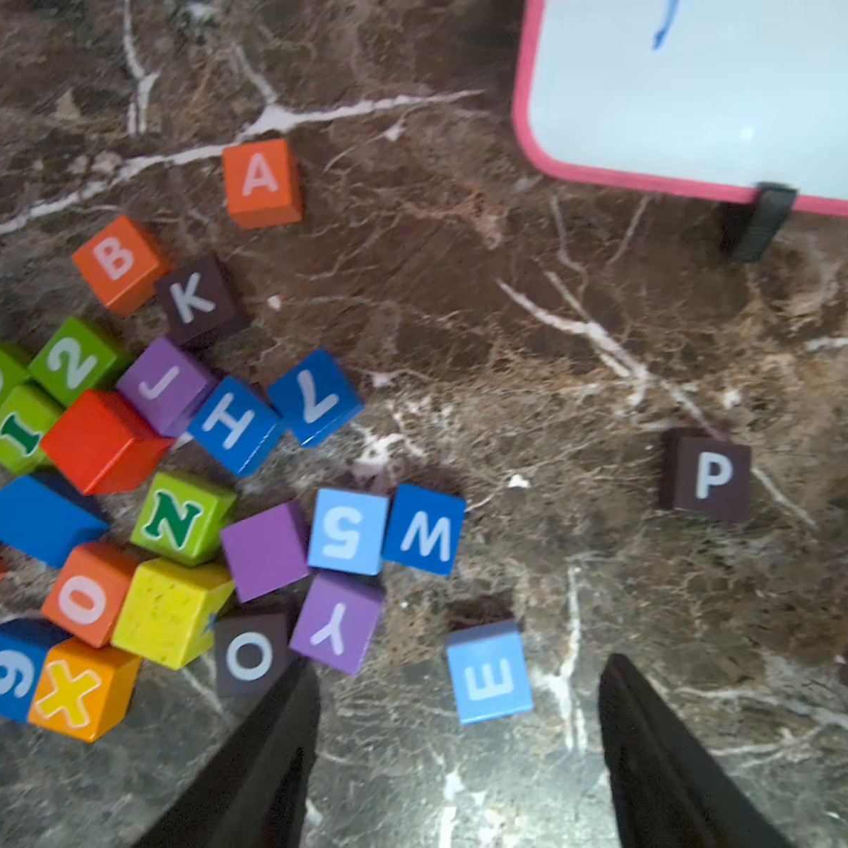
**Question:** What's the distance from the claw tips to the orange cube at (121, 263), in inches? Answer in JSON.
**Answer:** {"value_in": 8.6}

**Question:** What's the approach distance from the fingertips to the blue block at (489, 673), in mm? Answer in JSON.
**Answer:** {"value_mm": 63}

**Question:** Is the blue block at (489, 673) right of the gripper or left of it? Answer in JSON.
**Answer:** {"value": "right"}

